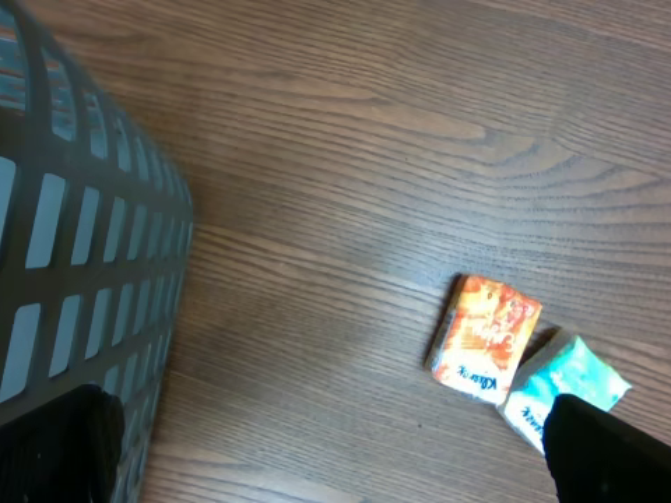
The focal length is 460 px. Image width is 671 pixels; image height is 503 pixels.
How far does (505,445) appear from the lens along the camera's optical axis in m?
0.330

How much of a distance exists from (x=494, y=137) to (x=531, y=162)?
3.3cm

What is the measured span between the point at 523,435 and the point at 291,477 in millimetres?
168

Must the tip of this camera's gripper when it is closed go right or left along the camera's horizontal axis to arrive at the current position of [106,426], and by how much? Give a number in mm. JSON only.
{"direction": "left", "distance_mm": 47}

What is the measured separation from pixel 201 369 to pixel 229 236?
0.330 feet

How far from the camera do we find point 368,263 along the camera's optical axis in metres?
0.333

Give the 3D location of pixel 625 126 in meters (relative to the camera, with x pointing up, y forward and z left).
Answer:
(0.092, 0.332, -0.212)

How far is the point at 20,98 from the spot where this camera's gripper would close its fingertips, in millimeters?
99

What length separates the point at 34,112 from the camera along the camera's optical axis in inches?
4.28

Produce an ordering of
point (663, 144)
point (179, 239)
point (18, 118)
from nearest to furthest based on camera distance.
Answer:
point (18, 118)
point (179, 239)
point (663, 144)

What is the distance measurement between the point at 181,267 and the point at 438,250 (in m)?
0.184

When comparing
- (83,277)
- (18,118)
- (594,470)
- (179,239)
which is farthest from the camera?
(179,239)

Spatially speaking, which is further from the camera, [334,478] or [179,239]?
[334,478]

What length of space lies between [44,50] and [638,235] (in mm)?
368

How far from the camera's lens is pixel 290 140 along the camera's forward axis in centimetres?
33.5

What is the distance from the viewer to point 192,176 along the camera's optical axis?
33.6cm

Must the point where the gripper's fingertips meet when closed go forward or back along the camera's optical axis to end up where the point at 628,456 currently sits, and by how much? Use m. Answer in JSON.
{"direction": "back", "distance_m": 0.025}

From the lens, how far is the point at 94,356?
0.174 meters

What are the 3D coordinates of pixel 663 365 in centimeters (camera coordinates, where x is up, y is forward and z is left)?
(-8.3, 32.9, -23.8)

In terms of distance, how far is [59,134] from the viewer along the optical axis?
12.2 cm

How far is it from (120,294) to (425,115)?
9.55 inches

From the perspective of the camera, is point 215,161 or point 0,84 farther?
point 215,161

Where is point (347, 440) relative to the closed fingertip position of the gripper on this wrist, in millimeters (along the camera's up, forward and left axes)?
(-105, 237, -11)

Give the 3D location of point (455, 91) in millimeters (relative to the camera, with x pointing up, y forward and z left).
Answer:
(117, 334, -87)

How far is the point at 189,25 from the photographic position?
0.336m

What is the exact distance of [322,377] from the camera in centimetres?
33.3

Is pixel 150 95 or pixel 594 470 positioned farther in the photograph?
pixel 150 95
